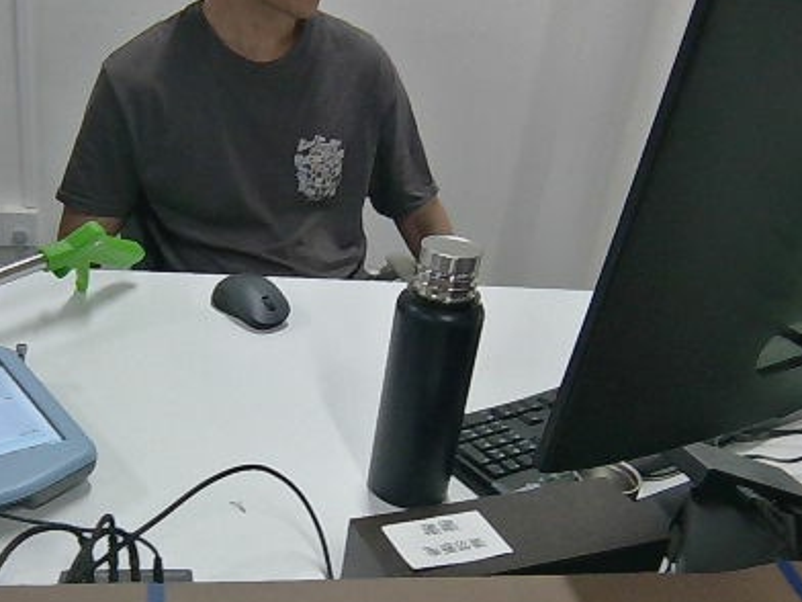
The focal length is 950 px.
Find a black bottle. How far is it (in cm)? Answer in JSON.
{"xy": [440, 312], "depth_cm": 71.6}
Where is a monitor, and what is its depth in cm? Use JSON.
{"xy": [790, 218], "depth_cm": 58.8}
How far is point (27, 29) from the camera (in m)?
2.113
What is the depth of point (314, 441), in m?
0.875
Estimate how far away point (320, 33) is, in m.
1.358
